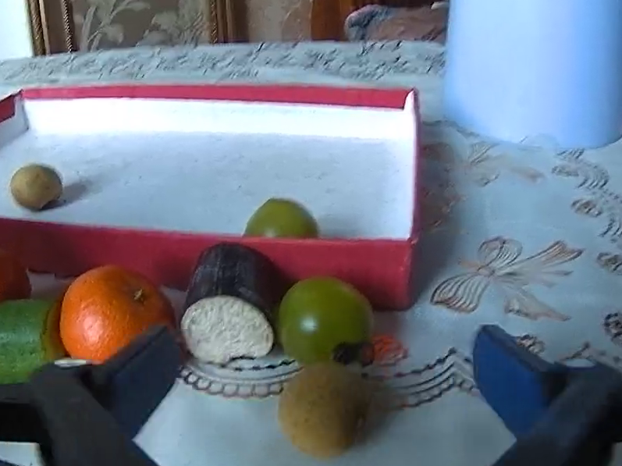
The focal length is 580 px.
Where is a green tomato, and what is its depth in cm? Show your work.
Pixel: (322, 315)
Opposite edges: (278, 320), (372, 320)
Apparent span = 372 − 278 = 94 px
Real span ≈ 3.3 cm
Distance = focal length × real span / apparent span = 580 × 3.3 / 94 = 20.4 cm
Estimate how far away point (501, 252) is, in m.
0.270
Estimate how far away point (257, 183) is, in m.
0.337
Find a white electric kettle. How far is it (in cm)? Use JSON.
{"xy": [547, 44], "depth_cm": 36.9}
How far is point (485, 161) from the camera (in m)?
0.366
